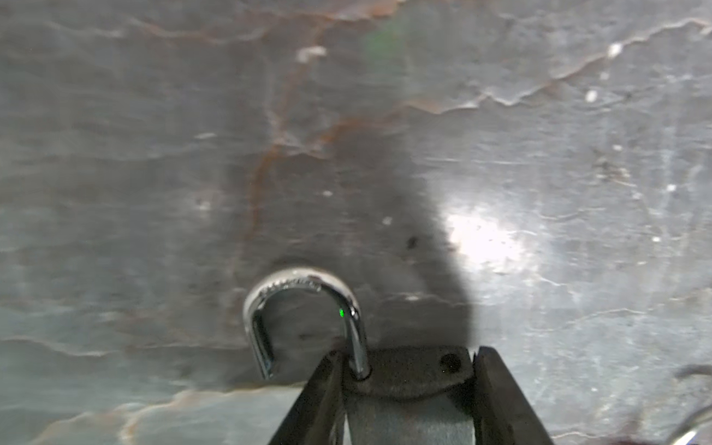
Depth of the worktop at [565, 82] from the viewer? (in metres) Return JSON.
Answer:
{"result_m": 0.070}
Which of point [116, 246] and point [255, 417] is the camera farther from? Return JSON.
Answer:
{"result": "point [255, 417]"}
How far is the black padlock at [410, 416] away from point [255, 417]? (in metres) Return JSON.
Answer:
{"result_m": 0.043}
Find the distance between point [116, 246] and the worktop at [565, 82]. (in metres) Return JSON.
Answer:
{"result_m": 0.097}
